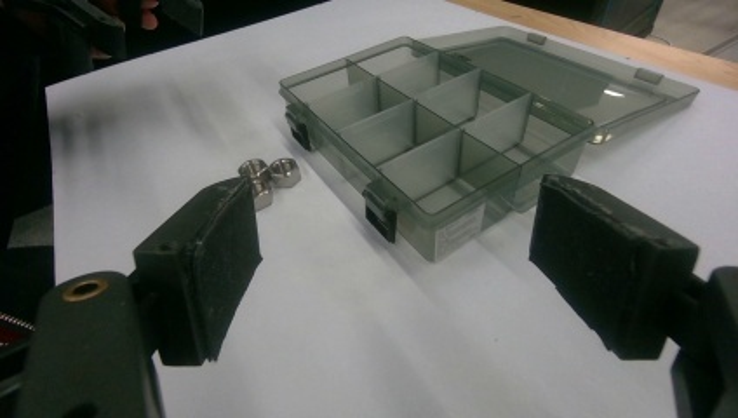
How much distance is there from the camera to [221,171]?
0.300 metres

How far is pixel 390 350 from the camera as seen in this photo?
7.16 inches

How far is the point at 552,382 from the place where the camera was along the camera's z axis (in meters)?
0.163

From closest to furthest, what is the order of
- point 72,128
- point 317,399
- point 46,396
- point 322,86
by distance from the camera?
point 46,396 → point 317,399 → point 322,86 → point 72,128

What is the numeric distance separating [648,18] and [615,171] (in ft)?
6.191

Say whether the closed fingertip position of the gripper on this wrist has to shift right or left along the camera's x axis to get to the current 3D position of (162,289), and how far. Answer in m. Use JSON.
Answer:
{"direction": "left", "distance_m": 0.045}

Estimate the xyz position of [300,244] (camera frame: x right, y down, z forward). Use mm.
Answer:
(-42, 22, 236)

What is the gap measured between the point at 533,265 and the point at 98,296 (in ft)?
0.657

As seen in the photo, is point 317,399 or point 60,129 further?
point 60,129

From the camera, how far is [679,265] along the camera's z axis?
68 millimetres

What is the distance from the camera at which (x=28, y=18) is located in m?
0.295

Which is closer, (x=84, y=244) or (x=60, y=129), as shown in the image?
(x=84, y=244)

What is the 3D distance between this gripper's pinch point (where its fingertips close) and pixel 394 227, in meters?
0.104

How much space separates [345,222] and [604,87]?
259 mm

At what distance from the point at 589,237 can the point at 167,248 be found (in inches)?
3.33

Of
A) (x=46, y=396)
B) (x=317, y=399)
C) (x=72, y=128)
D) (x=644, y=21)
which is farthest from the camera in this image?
(x=644, y=21)

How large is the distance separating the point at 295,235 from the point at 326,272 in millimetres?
38

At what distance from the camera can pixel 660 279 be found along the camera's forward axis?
69 mm

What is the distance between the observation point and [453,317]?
0.191 m

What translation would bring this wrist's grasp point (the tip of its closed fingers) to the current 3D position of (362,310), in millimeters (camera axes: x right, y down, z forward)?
(-12, 47, 87)

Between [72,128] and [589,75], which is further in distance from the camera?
[72,128]

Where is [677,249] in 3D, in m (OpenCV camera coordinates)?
(0.055, 0.007, 0.067)

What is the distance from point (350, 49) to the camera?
0.448m

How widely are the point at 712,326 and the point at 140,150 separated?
382 millimetres

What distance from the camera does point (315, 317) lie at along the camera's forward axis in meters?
0.199

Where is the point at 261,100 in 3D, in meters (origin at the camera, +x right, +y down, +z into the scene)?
(-0.106, -0.108, 0.378)

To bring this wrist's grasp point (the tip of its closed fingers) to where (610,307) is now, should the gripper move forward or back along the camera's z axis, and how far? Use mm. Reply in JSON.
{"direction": "back", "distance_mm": 36}
